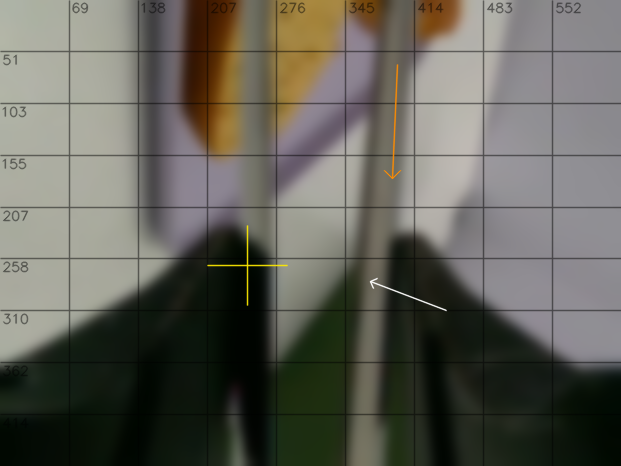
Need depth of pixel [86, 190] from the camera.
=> 0.245 m
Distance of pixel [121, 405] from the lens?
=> 0.075 m
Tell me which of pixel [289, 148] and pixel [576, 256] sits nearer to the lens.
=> pixel [289, 148]
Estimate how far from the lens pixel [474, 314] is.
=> 0.098 m
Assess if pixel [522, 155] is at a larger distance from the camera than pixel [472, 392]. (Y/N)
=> Y
